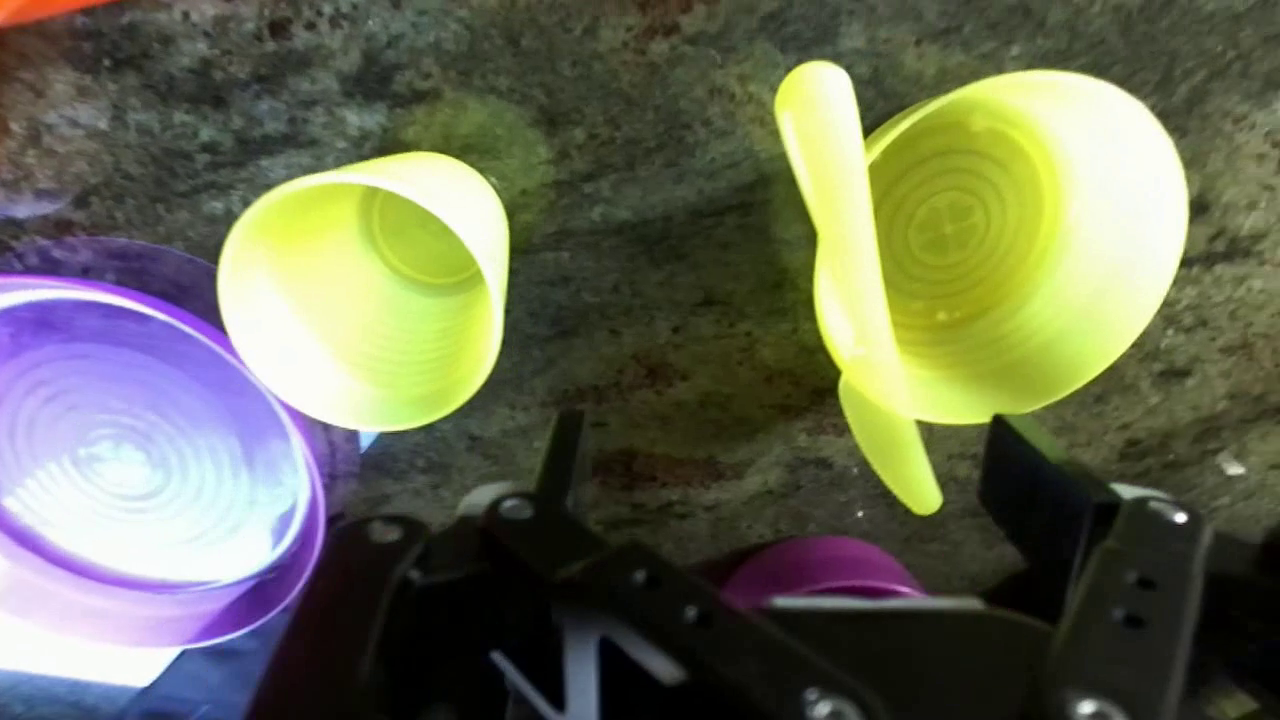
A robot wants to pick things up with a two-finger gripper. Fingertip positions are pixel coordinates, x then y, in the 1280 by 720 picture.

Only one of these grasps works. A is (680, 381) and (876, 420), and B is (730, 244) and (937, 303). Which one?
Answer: B

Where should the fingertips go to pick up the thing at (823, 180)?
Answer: [[778, 318], [895, 279]]

